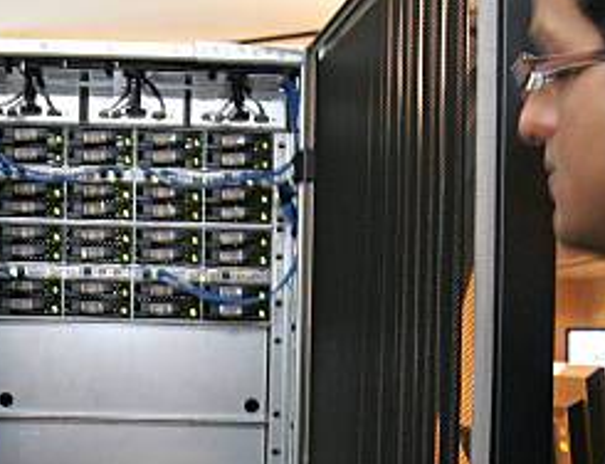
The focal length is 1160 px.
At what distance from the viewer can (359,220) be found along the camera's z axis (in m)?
1.85

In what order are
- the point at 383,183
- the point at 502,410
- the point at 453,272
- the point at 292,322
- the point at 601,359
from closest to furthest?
the point at 502,410, the point at 453,272, the point at 383,183, the point at 292,322, the point at 601,359

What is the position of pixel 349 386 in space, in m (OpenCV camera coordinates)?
(0.08, 0.25, 1.88)

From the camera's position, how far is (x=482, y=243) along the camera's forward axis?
3.86 feet

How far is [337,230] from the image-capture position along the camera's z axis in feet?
6.67

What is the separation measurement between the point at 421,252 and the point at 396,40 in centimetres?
33

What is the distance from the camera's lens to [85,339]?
2.36 metres

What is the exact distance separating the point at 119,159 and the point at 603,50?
1653 millimetres

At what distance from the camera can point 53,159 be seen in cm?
238

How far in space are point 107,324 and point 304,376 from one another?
1.42 ft

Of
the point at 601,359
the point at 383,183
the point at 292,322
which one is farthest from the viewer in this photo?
the point at 601,359

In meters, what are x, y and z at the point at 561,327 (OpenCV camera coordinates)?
(3.12, 1.15, 13.96)

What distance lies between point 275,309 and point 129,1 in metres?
3.69

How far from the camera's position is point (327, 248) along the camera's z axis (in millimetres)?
2113

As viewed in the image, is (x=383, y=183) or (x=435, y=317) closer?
(x=435, y=317)

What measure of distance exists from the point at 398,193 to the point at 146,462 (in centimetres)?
101

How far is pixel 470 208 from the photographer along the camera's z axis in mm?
1261

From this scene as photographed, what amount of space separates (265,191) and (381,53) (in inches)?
28.2

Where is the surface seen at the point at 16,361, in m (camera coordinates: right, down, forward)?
(-0.59, 0.27, 2.35)

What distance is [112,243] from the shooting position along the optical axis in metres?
2.39

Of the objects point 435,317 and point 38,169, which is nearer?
point 435,317

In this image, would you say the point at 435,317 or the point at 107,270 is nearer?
the point at 435,317

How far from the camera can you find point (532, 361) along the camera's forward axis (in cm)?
113
